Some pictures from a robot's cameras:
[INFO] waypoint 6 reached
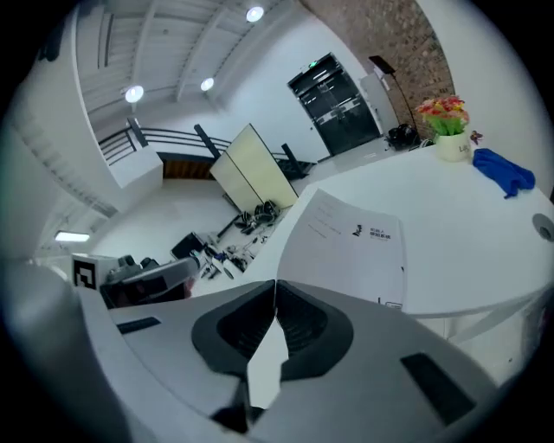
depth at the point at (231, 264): 1.41 metres.
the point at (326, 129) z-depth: 4.02 metres.
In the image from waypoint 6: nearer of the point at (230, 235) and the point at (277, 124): The point at (230, 235).
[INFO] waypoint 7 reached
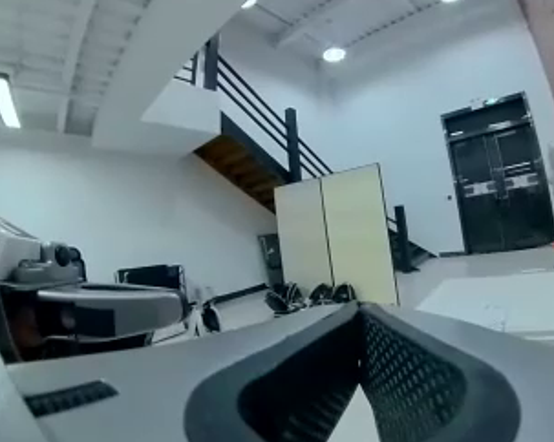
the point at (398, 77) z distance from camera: 5.69 metres.
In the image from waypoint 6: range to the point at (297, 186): 3.87 metres.
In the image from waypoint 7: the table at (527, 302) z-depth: 0.75 metres.
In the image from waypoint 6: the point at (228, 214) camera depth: 4.59 metres.
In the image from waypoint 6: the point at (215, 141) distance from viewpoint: 3.73 metres.
